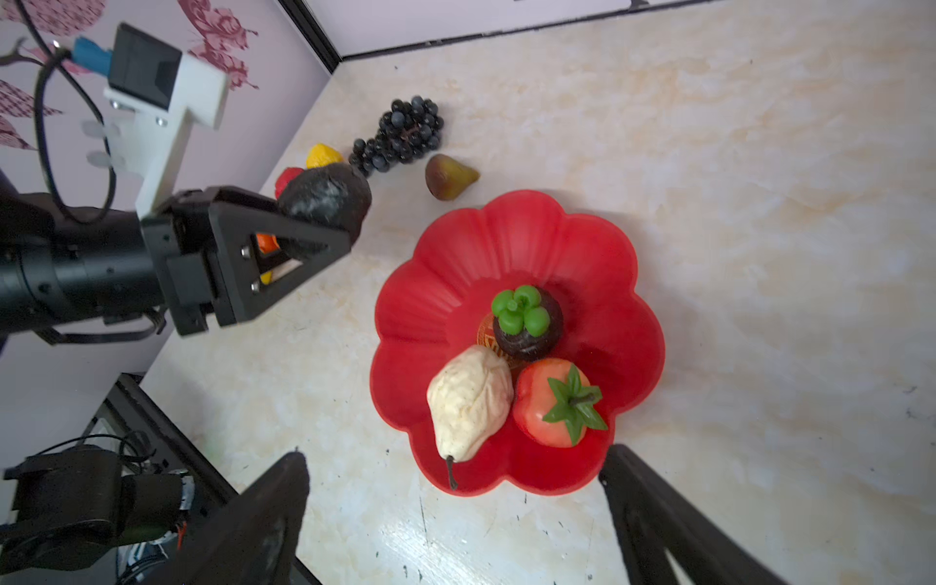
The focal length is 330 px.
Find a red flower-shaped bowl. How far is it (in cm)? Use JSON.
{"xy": [508, 244], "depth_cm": 34.9}
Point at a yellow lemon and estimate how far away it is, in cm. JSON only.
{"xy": [320, 151], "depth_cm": 50.3}
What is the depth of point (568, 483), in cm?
22.0
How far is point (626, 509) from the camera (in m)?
0.090
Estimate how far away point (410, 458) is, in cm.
31.9
